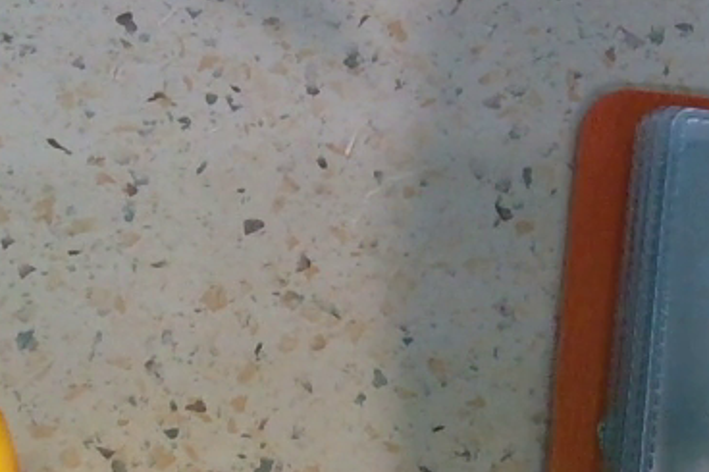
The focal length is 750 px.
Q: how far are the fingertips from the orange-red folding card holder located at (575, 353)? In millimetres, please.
About 35 mm from the orange-red folding card holder located at (575, 353).
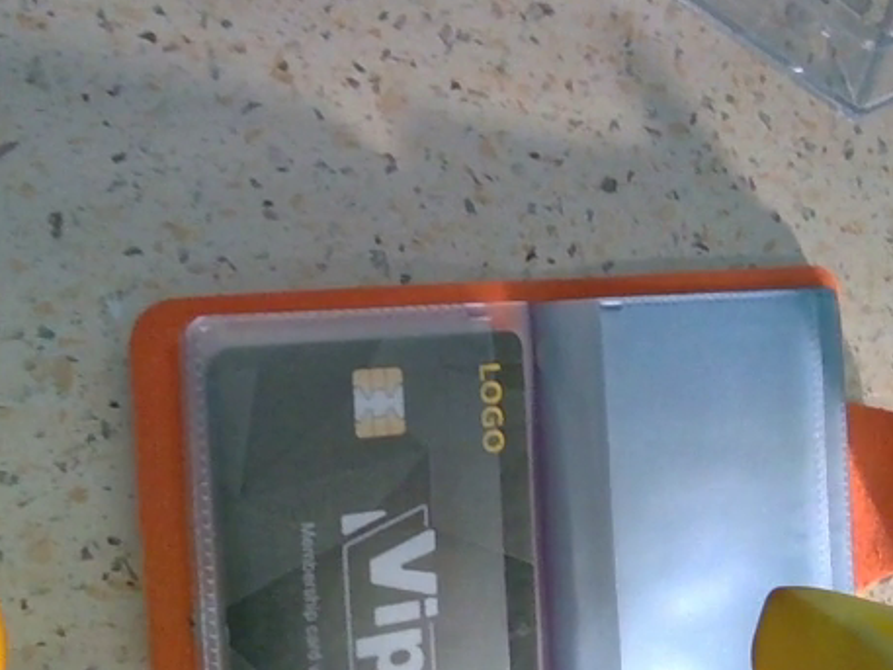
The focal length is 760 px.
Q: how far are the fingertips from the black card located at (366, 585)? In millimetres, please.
About 32 mm from the black card located at (366, 585).
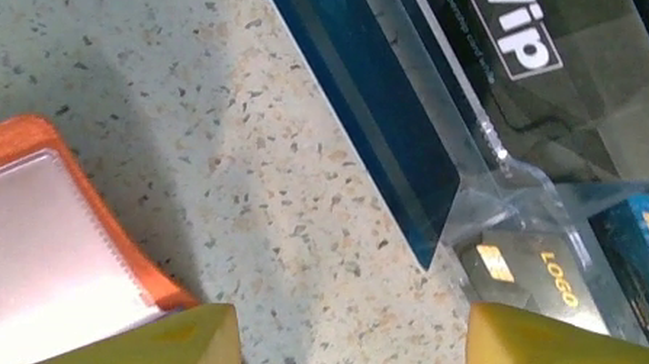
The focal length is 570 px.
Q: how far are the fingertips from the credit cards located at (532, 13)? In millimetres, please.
About 71 mm from the credit cards located at (532, 13).
